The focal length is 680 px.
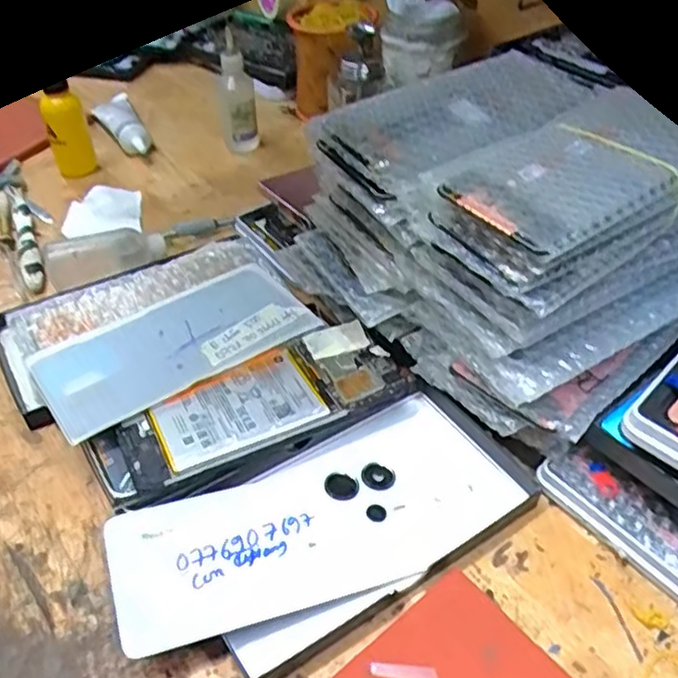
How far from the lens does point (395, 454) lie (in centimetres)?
38.9

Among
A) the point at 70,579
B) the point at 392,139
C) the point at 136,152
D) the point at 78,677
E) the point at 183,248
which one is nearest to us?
the point at 78,677

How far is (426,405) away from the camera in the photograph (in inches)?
16.54

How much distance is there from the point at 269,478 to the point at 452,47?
1.279 ft

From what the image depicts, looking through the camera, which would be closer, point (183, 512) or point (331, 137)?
point (183, 512)

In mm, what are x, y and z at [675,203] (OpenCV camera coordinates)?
(170, -68, 342)

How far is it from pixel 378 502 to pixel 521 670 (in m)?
0.104

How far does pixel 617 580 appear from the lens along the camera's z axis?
339 millimetres

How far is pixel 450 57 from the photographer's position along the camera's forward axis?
1.838 ft

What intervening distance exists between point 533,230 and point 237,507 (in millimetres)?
201

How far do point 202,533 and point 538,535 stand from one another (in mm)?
174

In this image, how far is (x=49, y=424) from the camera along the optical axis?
40.3 centimetres

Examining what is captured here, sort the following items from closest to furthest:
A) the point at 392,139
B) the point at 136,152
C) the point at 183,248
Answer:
the point at 392,139, the point at 183,248, the point at 136,152

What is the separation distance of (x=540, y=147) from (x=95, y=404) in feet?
0.915

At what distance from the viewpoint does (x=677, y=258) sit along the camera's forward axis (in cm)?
38.1

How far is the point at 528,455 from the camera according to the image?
0.377m

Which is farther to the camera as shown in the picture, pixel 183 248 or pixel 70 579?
pixel 183 248

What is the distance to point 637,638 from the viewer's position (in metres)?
0.317

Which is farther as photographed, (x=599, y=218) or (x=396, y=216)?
(x=396, y=216)

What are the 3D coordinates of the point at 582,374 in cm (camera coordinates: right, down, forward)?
(13.0, 1.9, 36.3)

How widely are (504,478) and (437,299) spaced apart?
10.9cm

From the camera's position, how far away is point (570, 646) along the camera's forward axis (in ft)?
1.037

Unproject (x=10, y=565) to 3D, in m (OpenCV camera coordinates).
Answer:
(-0.166, 0.114, 0.342)
